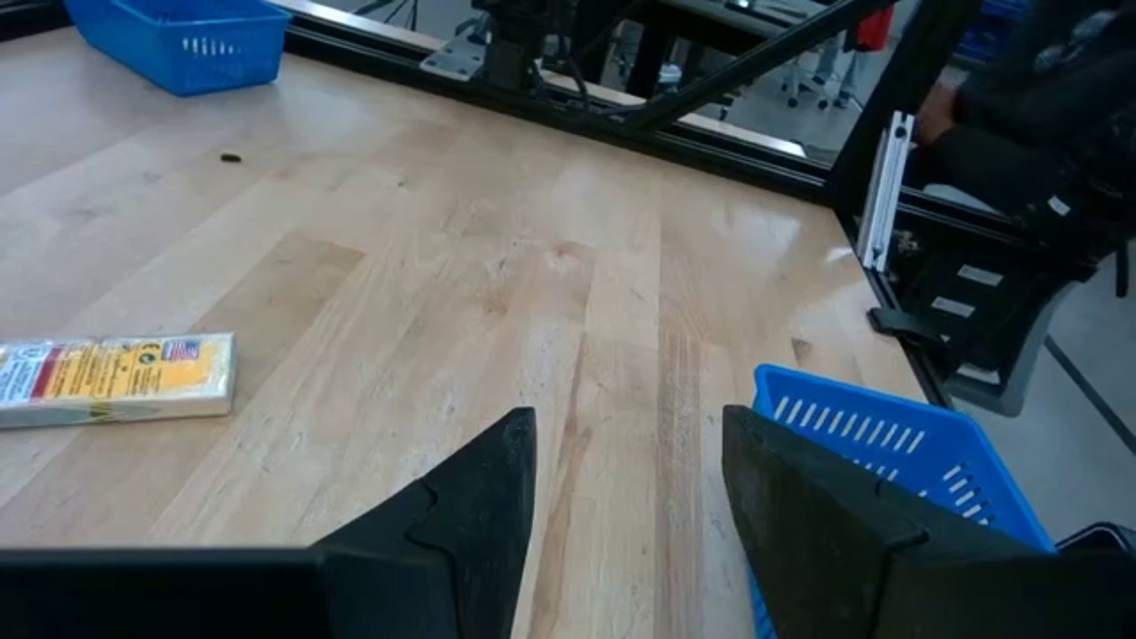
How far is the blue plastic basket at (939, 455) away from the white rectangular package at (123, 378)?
35.6 centimeters
